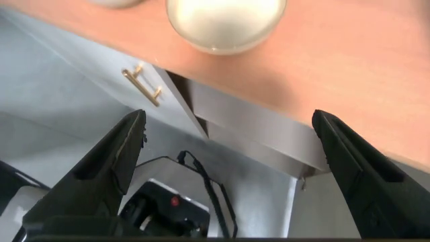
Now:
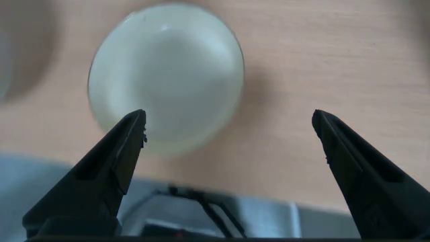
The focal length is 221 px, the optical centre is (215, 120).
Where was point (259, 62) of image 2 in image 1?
[297, 13]
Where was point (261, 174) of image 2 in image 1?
[277, 87]
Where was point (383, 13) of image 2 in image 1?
out of view
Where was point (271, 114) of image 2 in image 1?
[296, 49]
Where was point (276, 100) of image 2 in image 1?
[303, 40]
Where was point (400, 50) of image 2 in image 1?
[411, 25]
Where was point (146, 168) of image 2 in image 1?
[191, 65]
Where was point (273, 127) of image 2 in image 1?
[295, 58]
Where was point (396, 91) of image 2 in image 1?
[399, 53]
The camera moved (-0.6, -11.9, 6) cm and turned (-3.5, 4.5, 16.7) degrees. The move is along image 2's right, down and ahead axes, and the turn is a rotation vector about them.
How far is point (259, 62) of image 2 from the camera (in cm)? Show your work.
Same point in image 1: (297, 13)
Lens distortion: small
Corrected for the turn = (297, 13) rotated by (3.5, -4.5, -16.7) degrees = (244, -19)
Disparity in y = -19 - 62 = -81 px
Pixels from centre = -19 - 120 = -139 px
Depth = (focal length · move down - pixels from centre · move ahead) / disparity = (221 · (-11.9) - (-139) · 6) / (-81) = (-2629.9 - (-834)) / (-81) = -1795.9 / (-81) = 22.2 cm
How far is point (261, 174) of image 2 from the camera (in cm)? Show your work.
Same point in image 1: (277, 87)
Lens distortion: small
Corrected for the turn = (277, 87) rotated by (3.5, -4.5, -16.7) degrees = (246, 60)
Disparity in y = 60 - 174 = -114 px
Pixels from centre = 60 - 120 = -60 px
Depth = (focal length · move down - pixels from centre · move ahead) / disparity = (221 · (-11.9) - (-60) · 6) / (-114) = (-2629.9 - (-360)) / (-114) = -2269.9 / (-114) = 19.9 cm
